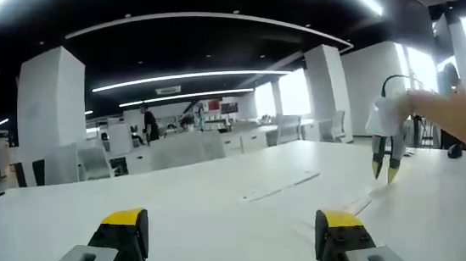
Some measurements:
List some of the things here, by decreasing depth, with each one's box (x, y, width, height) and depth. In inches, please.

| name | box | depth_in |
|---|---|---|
| white square pillar | [272, 81, 12, 34] | 198.5 |
| white square pillar | [237, 92, 21, 28] | 197.7 |
| red poster | [208, 100, 12, 11] | 191.7 |
| white square pillar | [305, 45, 48, 97] | 133.2 |
| white office chair | [317, 119, 17, 23] | 114.6 |
| white office chair | [331, 110, 14, 32] | 113.1 |
| white office chair | [277, 115, 23, 30] | 107.1 |

